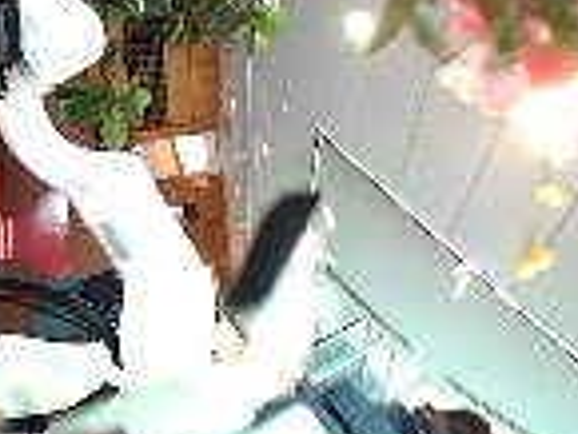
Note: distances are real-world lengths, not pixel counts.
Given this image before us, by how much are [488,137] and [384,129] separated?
90.4 centimetres

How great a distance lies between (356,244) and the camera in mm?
3135

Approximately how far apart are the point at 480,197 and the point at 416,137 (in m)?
0.629

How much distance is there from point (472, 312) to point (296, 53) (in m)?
3.074

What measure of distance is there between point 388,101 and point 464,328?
1903mm

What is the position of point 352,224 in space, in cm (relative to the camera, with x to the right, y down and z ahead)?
(64.0, 9.8, 310.3)

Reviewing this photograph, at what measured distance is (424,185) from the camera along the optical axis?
2.070 metres

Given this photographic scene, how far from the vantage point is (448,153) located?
1.786m

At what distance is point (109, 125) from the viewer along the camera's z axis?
1818 mm

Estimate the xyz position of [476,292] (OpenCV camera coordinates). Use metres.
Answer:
(1.280, 0.621, 1.946)

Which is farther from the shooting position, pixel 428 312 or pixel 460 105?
pixel 428 312

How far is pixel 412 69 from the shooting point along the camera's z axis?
70.95 inches

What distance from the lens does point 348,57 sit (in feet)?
7.695

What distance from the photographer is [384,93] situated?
2121 millimetres

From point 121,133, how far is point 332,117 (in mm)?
1877

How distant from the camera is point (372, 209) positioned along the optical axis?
2.731m

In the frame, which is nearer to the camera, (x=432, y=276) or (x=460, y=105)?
(x=460, y=105)

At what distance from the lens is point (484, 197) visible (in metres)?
1.655

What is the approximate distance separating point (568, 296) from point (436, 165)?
1.205 metres

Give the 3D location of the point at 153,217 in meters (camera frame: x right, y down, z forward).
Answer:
(-0.146, 0.006, 0.324)
